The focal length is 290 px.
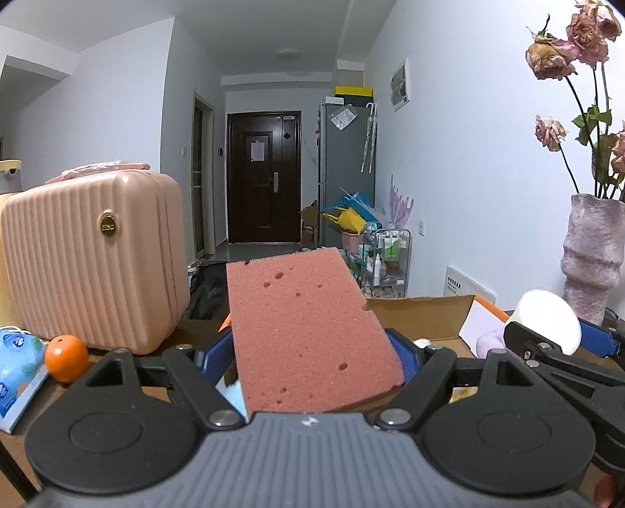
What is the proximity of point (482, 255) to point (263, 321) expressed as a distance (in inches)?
46.59

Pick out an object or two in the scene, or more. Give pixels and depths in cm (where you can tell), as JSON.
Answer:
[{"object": "ribbed pink hard-shell suitcase", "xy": [94, 262], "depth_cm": 27.6}, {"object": "cardboard box", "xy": [426, 319], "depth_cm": 37.8}, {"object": "round orange fruit", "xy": [66, 358]}, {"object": "pink sponge", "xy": [309, 332], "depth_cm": 12.7}, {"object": "dark wooden door", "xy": [264, 178], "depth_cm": 448.7}]

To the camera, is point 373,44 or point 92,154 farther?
point 373,44

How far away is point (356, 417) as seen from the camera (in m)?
0.06

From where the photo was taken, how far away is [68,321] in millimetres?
292

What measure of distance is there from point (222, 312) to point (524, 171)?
1232 mm

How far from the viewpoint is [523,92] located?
0.66m

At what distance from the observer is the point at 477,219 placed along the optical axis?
1090 mm

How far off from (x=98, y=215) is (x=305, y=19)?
3.11 m

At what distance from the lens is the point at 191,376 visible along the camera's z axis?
7.9 centimetres

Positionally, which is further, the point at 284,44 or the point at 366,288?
the point at 284,44

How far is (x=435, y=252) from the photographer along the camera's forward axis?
1.52 meters

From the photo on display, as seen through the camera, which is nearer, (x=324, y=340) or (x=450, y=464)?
(x=450, y=464)

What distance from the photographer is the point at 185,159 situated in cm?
282.9

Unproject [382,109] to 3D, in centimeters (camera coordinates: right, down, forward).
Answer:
(66.3, -141.2, 241.1)

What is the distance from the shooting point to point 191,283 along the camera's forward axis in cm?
111.8

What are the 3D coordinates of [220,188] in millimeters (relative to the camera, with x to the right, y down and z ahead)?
(-1370, -1098, 4187)

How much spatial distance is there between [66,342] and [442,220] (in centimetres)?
157.1
